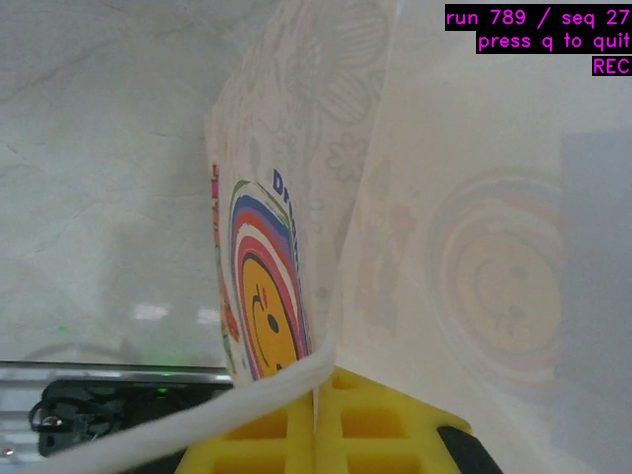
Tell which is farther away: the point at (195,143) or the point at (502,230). the point at (195,143)
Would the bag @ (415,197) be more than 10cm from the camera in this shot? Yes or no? yes
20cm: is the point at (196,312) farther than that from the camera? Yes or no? yes
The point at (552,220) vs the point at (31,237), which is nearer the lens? the point at (552,220)
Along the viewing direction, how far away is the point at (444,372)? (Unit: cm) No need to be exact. 25cm
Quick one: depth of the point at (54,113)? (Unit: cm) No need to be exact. 32cm
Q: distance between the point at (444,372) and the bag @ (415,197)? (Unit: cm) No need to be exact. 12cm
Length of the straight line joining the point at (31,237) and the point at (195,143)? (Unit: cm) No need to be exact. 16cm
